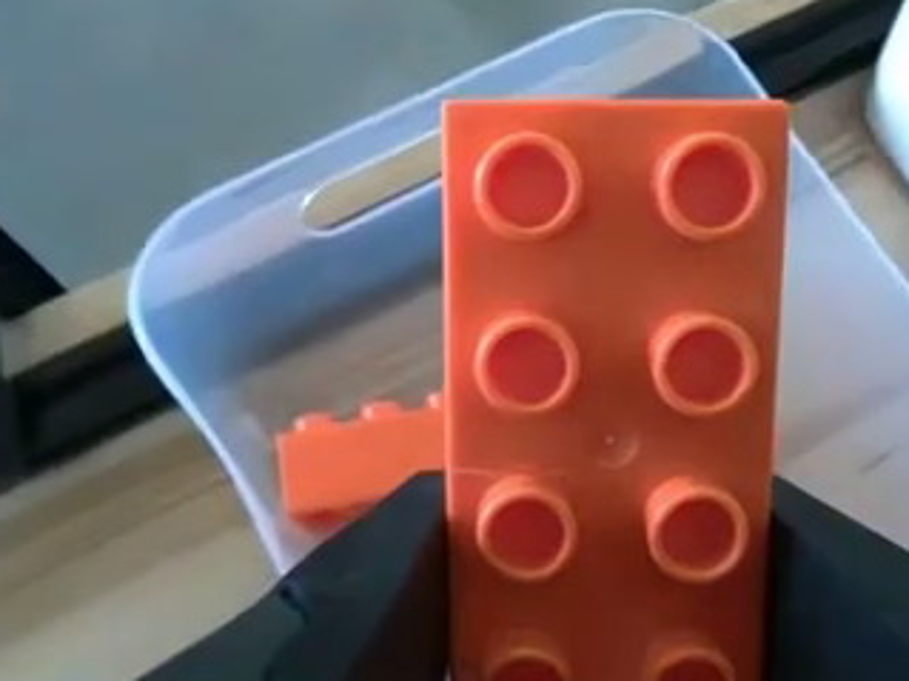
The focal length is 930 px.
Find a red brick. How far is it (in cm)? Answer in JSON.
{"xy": [614, 408], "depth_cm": 8.8}
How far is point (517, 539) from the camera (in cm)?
8.9
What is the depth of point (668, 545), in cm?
8.7
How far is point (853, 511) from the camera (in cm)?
24.6
